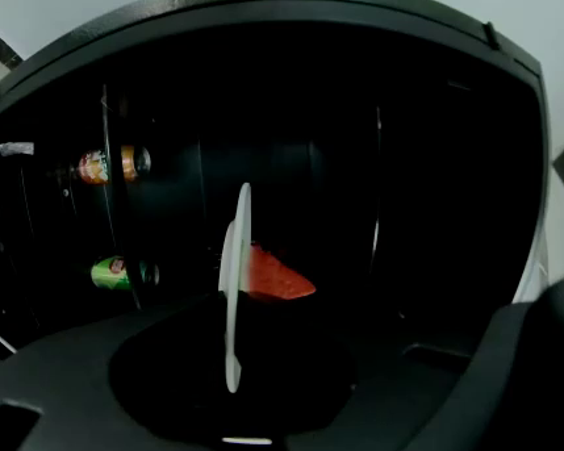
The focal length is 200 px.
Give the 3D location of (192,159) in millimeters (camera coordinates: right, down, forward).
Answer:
(-151, -113, 303)

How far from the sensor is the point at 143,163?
0.263 meters

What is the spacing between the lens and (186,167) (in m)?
0.305

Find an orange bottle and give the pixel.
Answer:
[104,166]

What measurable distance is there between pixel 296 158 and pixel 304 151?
1.8 cm

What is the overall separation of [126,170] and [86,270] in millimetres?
226

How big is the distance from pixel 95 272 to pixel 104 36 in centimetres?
36.8

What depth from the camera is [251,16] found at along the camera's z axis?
0.067m

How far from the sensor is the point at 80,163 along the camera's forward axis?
0.691ft

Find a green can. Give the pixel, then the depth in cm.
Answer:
[115,274], 25.9 cm

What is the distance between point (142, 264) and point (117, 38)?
31.9cm

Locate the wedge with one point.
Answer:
(275, 274)

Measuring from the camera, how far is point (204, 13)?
0.201ft

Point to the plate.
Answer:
[234,279]

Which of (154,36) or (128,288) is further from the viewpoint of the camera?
(128,288)

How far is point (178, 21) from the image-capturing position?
60 mm

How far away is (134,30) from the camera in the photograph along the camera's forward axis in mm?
55

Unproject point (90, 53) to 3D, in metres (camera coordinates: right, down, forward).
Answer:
(-0.105, -0.100, 0.053)

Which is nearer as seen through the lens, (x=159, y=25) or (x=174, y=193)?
(x=159, y=25)

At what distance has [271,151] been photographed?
1.089ft
